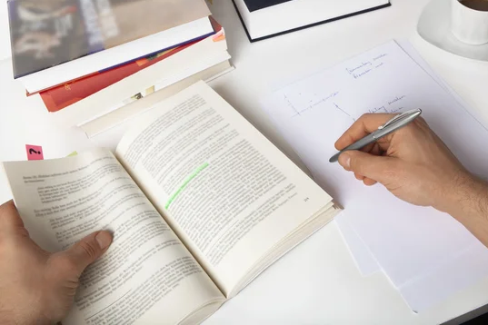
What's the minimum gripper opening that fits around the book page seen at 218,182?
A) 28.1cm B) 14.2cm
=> B
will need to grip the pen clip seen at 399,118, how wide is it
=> 0.6cm.
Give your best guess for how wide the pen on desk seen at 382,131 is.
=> 1.1cm.
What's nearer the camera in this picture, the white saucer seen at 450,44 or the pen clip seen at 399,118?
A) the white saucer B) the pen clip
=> B
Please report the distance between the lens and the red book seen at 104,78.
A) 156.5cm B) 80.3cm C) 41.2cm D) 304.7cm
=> B
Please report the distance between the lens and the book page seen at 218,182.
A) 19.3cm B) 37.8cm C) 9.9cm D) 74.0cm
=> D
